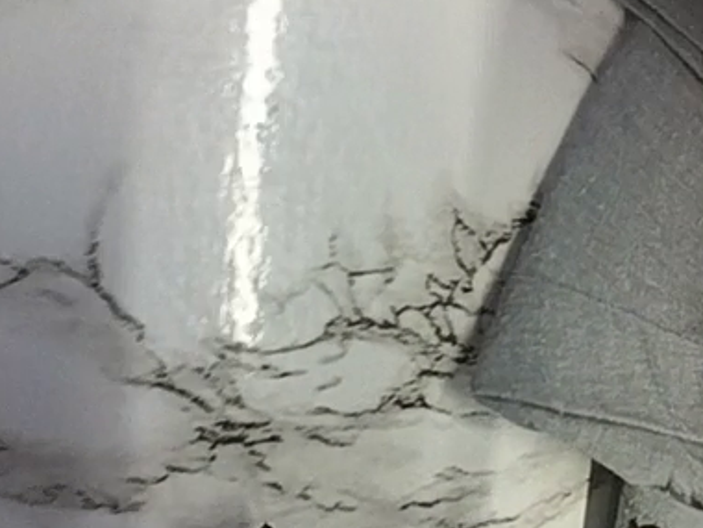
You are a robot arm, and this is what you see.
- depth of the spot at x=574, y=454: 0.131m
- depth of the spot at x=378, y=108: 0.109m
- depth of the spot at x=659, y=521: 0.132m
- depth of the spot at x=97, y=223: 0.096m
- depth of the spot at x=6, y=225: 0.091m
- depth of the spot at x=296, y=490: 0.111m
